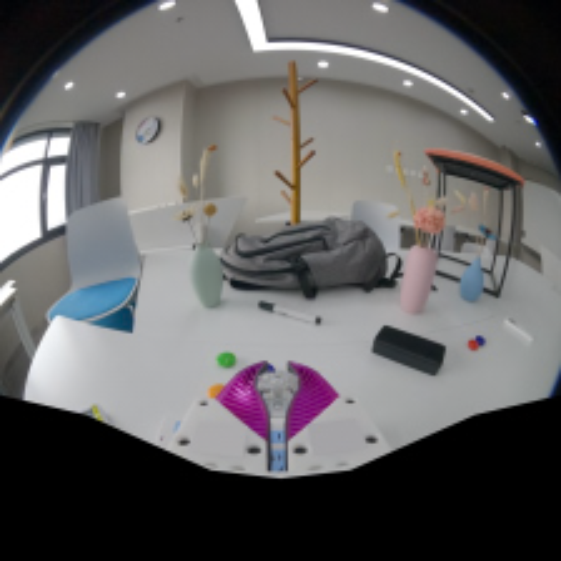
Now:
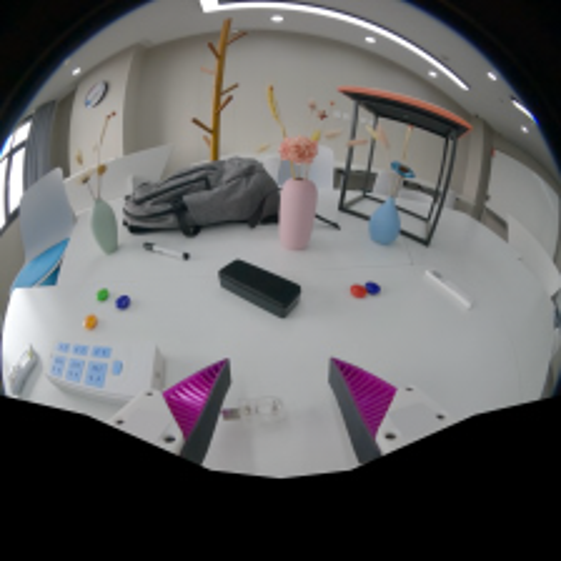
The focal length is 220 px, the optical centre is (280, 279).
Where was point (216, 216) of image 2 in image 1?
[335, 279]
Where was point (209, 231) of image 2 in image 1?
[326, 294]
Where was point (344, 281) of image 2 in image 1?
[460, 338]
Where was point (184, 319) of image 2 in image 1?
[349, 387]
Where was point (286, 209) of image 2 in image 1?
[410, 275]
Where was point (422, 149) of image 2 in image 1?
[465, 195]
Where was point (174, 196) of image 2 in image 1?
[291, 254]
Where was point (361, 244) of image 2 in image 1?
[457, 303]
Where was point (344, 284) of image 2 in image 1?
[461, 340]
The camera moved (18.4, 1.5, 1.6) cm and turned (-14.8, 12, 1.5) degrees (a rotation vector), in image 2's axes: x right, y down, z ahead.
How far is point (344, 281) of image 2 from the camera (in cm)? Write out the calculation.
Same point in image 1: (460, 338)
Lens distortion: too large to triangulate
Depth by eye ~ 41.0 cm
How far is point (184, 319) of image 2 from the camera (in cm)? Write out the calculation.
Same point in image 1: (349, 387)
Lens distortion: too large to triangulate
Depth by eye ~ 30.5 cm
